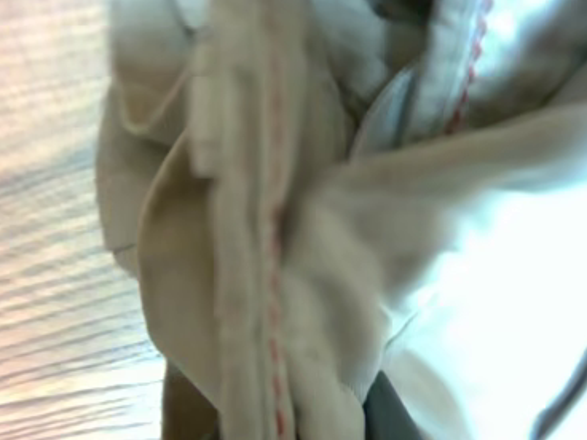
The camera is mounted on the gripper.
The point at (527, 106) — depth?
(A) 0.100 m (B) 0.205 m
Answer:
(B) 0.205 m
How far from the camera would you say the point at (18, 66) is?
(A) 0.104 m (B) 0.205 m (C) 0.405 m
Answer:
(B) 0.205 m
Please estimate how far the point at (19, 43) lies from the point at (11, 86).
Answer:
0.017 m
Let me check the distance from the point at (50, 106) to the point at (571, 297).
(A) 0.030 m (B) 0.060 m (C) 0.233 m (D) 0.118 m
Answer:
(C) 0.233 m
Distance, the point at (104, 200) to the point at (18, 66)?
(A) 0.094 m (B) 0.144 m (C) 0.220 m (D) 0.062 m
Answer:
(D) 0.062 m
